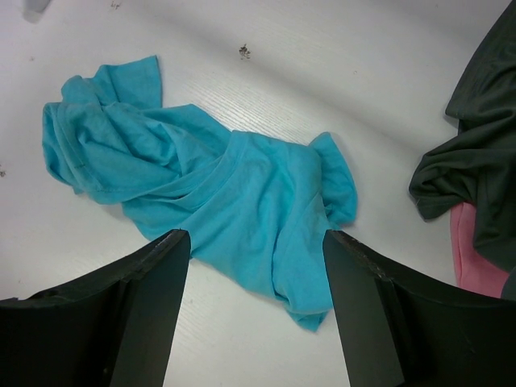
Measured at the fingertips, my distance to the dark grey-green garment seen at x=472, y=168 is 11 inches.
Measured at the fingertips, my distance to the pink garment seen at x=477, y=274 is 12 inches.
